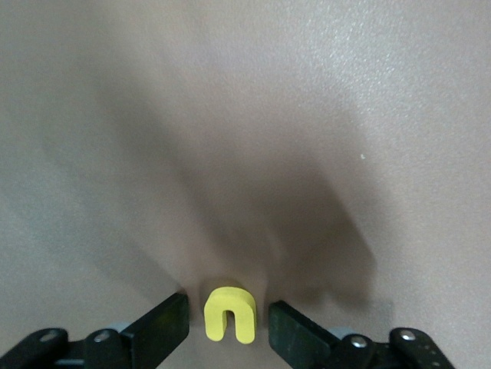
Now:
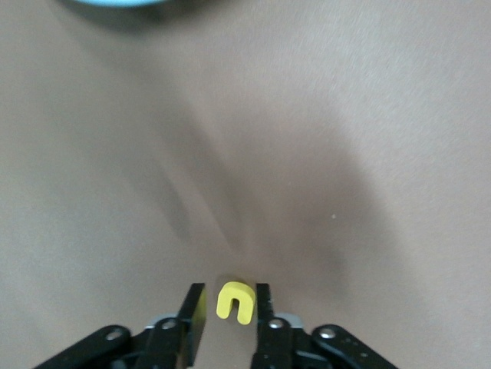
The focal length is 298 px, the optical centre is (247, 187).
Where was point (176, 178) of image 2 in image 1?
[129, 98]
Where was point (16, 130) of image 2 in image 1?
out of view
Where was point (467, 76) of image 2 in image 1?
out of view
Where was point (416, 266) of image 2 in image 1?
[476, 231]
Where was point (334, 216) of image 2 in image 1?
[363, 156]
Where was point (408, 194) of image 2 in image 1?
[477, 123]
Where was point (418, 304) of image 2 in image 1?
[473, 286]
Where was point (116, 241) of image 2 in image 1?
[41, 196]
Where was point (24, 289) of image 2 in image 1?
out of view
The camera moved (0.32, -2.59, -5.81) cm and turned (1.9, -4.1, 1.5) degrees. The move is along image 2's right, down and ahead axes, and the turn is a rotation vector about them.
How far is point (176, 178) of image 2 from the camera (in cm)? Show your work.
Same point in image 1: (129, 98)
Lens distortion: small
With the camera's turn undone = (129, 98) rotated by (-1.9, 4.1, -1.5) degrees = (152, 113)
Disparity in y = 113 − 178 = -65 px
Pixels from centre = 113 − 187 = -74 px
Depth = (focal length × move down − pixels from centre × move ahead) / disparity = (298 × (-2.59) − (-74) × (-5.81)) / (-65) = (-771.82 − 429.94) / (-65) = -1201.76 / (-65) = 18.5 cm
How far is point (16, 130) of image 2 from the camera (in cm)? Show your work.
Same point in image 1: out of view, so can't triangulate
Depth by eye ≈ 20.3 cm
